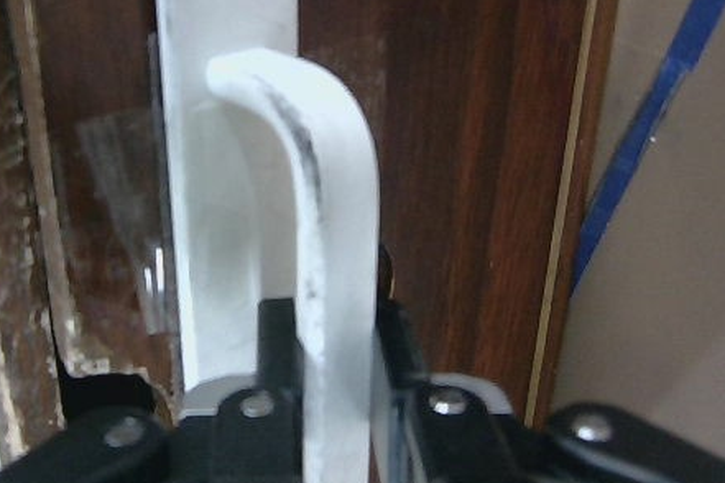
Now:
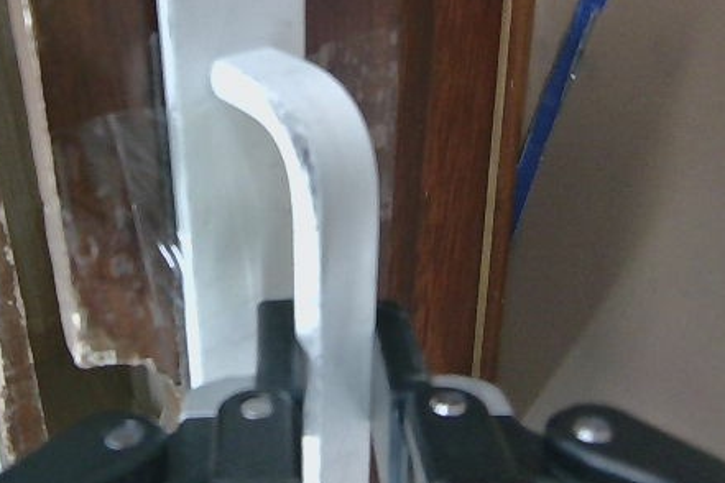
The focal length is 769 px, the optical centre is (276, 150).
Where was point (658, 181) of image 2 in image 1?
out of view
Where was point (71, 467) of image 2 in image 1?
on the gripper
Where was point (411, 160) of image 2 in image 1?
[480, 230]
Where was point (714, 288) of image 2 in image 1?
out of view
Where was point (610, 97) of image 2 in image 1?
[697, 164]
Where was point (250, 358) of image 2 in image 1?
moved
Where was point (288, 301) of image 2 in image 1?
moved
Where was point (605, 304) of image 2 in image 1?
[679, 385]
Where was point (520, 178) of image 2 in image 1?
[582, 243]
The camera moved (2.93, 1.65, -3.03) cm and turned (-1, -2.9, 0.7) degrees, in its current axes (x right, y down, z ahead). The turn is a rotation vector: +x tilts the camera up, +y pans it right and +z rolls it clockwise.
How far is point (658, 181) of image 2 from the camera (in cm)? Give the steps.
Same point in image 1: out of view, so can't triangulate
Estimated depth: about 25.7 cm
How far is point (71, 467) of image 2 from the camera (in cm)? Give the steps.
Same point in image 1: it moves with the camera, so can't triangulate
Estimated depth: about 9.6 cm
